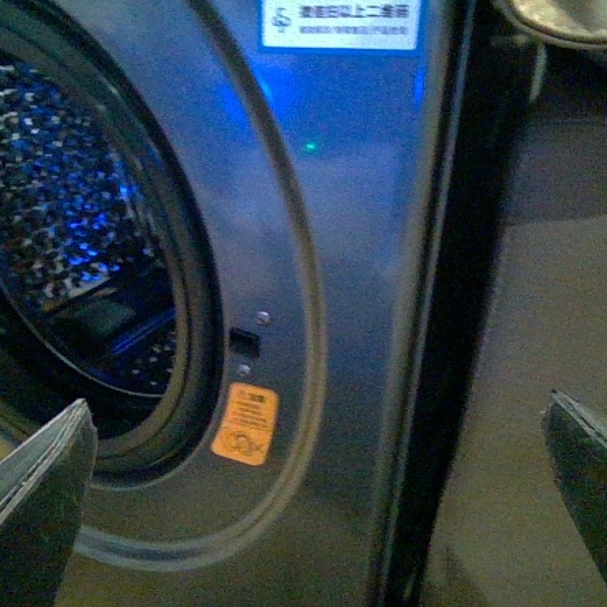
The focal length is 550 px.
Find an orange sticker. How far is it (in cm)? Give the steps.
Location: (246, 423)
Edges: (223, 415), (273, 432)
Apparent size = √((273 - 223)² + (432 - 415)²) = 53 px
Actual size ≈ 3.3 cm
Depth = focal length · actual size / apparent size = 550 · 3.3 / 53 = 34.2 cm
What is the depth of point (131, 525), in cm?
43.4
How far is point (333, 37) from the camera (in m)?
0.209
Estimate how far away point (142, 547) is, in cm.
43.0
